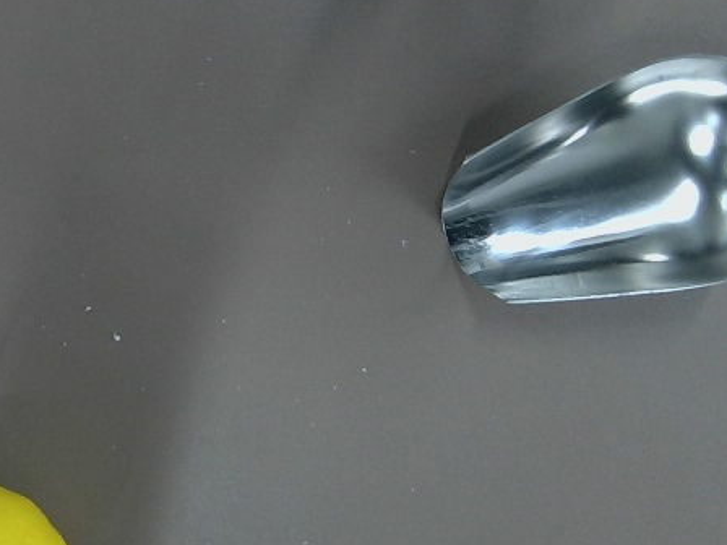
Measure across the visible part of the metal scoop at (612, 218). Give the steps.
True size ≈ 9.4 cm
Endpoints: (601, 87), (619, 294)
Size in pixels = √((619 - 601)² + (294 - 87)²) = 208 px
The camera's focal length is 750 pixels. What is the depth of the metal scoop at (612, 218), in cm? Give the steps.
Depth = focal length × true size / size in pixels = 750 × 9.4 / 208 = 33.9 cm
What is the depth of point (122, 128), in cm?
35.6
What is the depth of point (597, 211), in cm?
33.5
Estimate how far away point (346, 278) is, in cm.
35.4
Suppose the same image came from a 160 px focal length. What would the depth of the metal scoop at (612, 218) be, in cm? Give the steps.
Depth = focal length × true size / size in pixels = 160 × 9.4 / 208 = 7.2 cm
